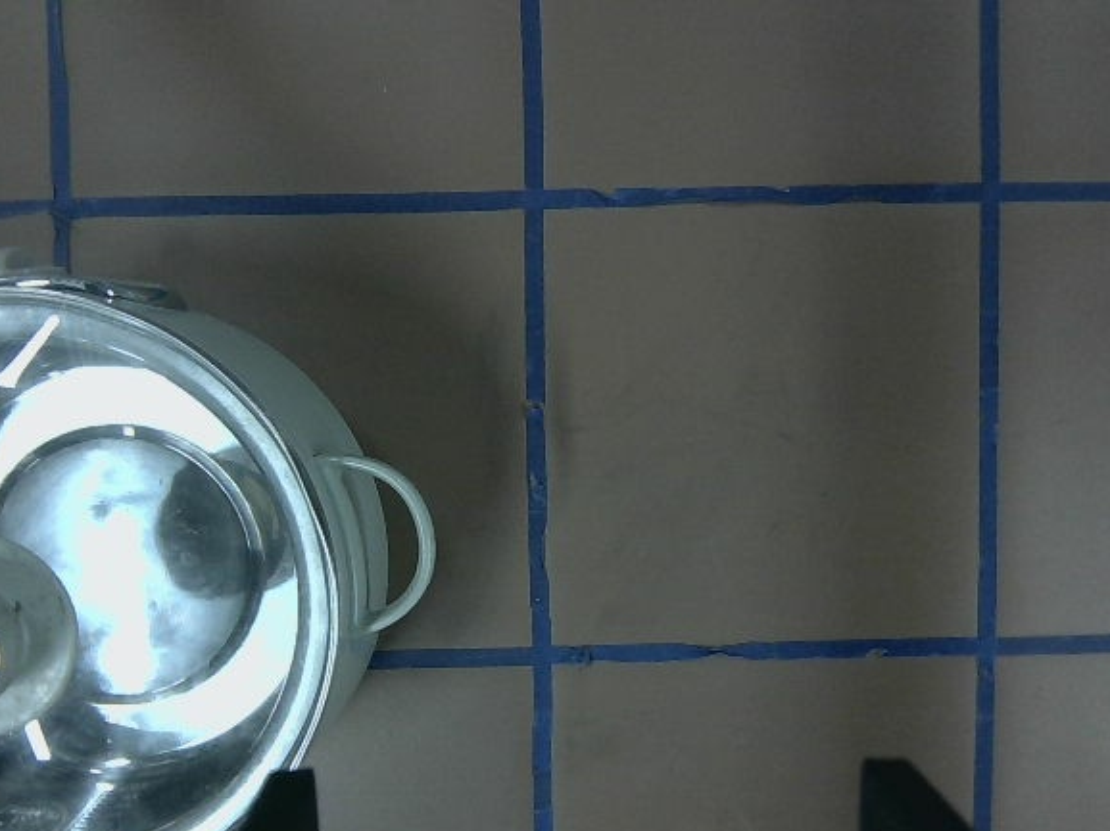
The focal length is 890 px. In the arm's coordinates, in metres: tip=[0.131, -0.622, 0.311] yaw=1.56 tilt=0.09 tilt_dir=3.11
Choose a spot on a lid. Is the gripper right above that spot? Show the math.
Lid: pixel (118, 574)
Where the gripper would land: (541, 572)
Offset right in the image ≈ -0.202 m
Offset up in the image ≈ 0.008 m
Image right, in the arm's axes = (cos(yaw), sin(yaw)) = (cos(1.56), sin(1.56)) = (0.011, 1.000)
Image up, in the arm's axes = (-sin(yaw), cos(yaw)) = (-1.000, 0.011)
Move = offset right × image right + offset up × image up = -0.202 × (0.011, 1.000) + 0.008 × (-1.000, 0.011) = (-0.010, -0.202) m
Goal = tip + move = (0.131, -0.622) + (-0.010, -0.202) = (0.121, -0.824) m
Length of the move = √((-0.010)² + (-0.202)²) = 0.202 m
Lined up (within 0.02 m)? 0.202 ≥ 0.02, so no
